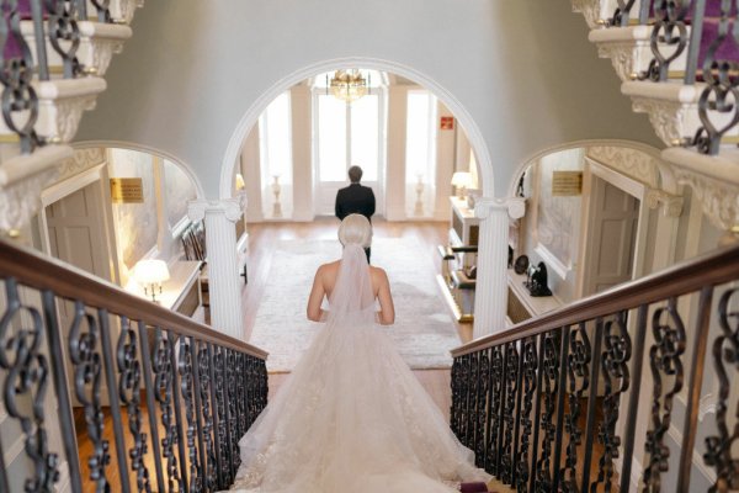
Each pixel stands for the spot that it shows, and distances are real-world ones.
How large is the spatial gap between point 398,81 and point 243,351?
12170 mm

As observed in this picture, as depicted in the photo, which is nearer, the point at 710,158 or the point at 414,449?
the point at 710,158

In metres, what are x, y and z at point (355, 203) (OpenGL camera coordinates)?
(-0.21, 0.64, -10.34)

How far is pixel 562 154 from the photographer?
8820mm

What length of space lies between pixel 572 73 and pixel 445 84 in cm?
118

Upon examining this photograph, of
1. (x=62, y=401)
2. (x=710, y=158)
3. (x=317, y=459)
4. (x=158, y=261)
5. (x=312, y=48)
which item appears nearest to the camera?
(x=62, y=401)

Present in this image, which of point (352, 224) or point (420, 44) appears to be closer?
point (352, 224)

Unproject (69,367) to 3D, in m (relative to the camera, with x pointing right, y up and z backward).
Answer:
(-3.04, -1.23, -6.93)

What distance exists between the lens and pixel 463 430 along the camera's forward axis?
574cm

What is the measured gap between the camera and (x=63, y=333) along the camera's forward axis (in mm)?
7375

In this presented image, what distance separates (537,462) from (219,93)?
443cm

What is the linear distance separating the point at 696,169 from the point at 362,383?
303cm

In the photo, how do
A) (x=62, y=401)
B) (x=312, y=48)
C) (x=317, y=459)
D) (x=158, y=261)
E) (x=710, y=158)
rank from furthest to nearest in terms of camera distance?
(x=158, y=261)
(x=312, y=48)
(x=317, y=459)
(x=710, y=158)
(x=62, y=401)

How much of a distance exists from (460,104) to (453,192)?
394 inches

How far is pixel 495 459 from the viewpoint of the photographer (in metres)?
4.40

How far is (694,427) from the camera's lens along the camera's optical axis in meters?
1.85

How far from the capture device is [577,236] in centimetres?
820

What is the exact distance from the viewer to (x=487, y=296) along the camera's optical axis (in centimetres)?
697

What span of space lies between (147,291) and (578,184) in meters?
5.30

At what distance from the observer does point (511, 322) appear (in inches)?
402

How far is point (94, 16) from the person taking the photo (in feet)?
13.5

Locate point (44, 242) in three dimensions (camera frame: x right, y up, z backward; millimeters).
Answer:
(-2808, 37, -5910)

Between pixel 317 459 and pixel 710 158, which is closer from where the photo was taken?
pixel 710 158
